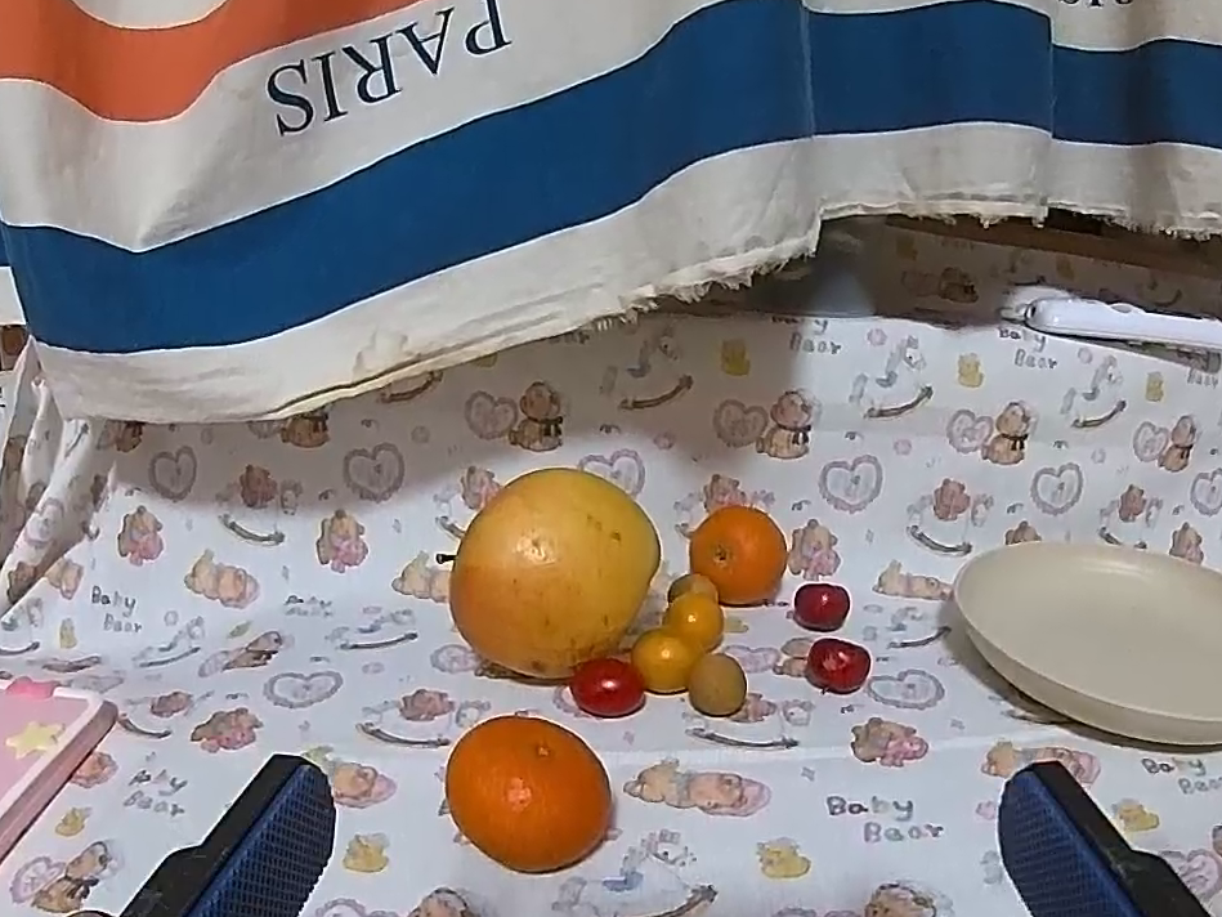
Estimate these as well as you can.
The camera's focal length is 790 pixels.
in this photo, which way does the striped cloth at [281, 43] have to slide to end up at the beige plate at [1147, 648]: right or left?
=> right
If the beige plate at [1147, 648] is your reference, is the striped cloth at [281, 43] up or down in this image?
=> up
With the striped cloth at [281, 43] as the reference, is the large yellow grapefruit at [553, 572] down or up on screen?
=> down
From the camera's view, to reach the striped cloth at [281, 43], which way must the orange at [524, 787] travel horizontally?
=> left
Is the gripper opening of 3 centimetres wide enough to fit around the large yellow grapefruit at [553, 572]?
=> No.
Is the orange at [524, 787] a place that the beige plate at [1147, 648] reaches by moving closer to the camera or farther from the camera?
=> closer
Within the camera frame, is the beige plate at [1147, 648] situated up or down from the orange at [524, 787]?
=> up
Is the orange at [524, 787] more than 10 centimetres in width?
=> No.
